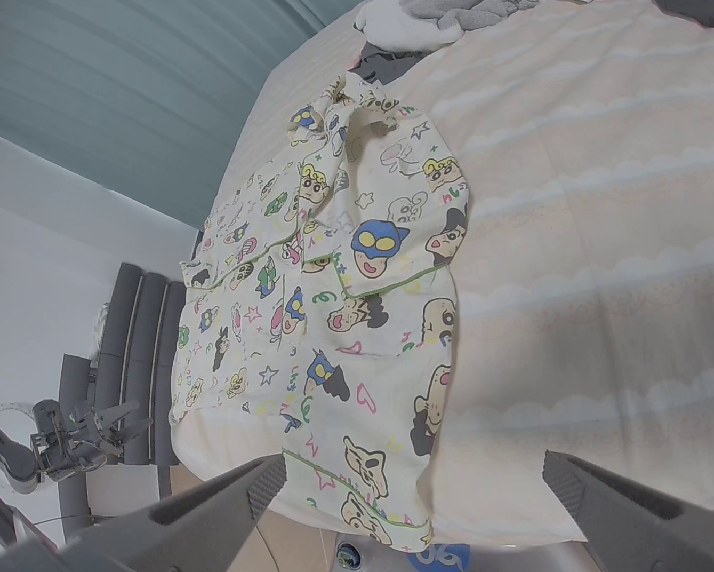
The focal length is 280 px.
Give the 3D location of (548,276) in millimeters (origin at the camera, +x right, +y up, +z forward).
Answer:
(121, 9, 150)

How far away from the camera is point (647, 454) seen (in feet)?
0.259

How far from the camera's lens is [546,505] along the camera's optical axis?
106 millimetres

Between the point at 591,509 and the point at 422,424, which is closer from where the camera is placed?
the point at 591,509

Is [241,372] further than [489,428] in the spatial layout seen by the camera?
Yes

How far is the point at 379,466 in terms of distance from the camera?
15.5 cm

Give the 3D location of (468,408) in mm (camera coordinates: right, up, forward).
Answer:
(70, -78, 155)

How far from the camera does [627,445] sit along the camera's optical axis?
0.088 meters

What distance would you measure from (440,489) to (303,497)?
0.450 ft

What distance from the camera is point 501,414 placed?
14.1cm

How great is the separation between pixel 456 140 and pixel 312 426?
0.290m

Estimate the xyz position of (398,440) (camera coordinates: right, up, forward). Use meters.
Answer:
(0.025, -0.102, 0.165)

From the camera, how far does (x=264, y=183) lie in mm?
494

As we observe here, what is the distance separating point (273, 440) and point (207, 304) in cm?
29.5

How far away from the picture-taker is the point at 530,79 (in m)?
0.213

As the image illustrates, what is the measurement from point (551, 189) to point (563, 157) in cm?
3.3

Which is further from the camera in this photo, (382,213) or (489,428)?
(382,213)

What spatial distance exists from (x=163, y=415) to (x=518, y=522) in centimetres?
195.7

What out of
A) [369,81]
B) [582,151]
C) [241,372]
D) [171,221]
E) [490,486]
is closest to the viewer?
[490,486]

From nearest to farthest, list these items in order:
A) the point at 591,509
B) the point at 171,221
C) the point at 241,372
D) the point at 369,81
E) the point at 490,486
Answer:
1. the point at 591,509
2. the point at 490,486
3. the point at 241,372
4. the point at 369,81
5. the point at 171,221

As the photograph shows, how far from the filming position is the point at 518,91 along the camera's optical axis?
21.8 cm

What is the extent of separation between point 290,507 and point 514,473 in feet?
0.789

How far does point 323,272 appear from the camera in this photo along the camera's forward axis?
0.886 ft
